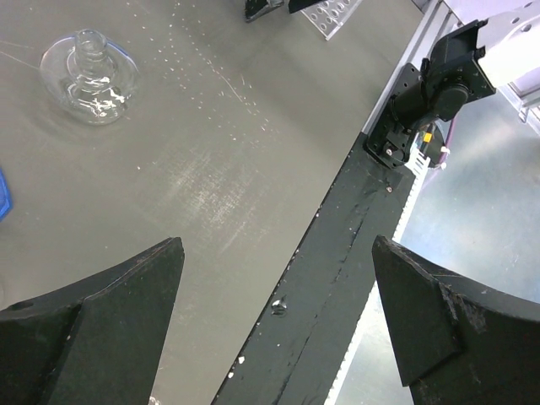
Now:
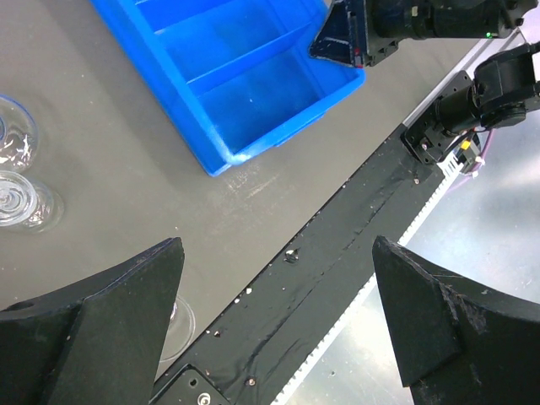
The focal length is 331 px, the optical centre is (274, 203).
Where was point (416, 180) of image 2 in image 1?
[389, 189]
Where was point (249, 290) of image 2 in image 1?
[241, 359]
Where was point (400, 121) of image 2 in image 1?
[359, 130]
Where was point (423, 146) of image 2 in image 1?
[388, 151]
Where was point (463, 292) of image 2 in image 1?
on the gripper
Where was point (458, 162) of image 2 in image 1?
[425, 157]
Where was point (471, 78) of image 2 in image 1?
[418, 69]
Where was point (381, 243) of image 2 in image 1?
on the gripper
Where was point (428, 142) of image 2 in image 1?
[391, 145]
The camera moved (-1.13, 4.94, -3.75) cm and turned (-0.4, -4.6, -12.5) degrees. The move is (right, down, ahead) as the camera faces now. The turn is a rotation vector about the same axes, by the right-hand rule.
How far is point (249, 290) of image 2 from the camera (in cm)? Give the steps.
Match in image 1: (241, 359)
Lens distortion: small
With the camera's turn undone = (241, 359) rotated by (0.4, 4.6, 12.5) degrees = (235, 347)
Disparity in y = 347 - 290 = 57 px
Pixels from centre = 347 - 203 = 144 px
Depth = (focal length · move down - pixels from centre · move ahead) / disparity = (331 · 4.94 - 144 · (-3.75)) / 57 = (1635.14 - (-540)) / 57 = 2175.14 / 57 = 38.2 cm
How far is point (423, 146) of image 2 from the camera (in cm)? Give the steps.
Match in image 1: (388, 151)
Lens distortion: small
With the camera's turn undone = (388, 151) rotated by (0.4, 4.6, 12.5) degrees = (428, 177)
Disparity in y = 177 - 146 = 31 px
Pixels from centre = 177 - 203 = -26 px
Depth = (focal length · move down - pixels from centre · move ahead) / disparity = (331 · 4.94 - (-26) · (-3.75)) / 31 = (1635.14 - 97.5) / 31 = 1537.64 / 31 = 49.6 cm
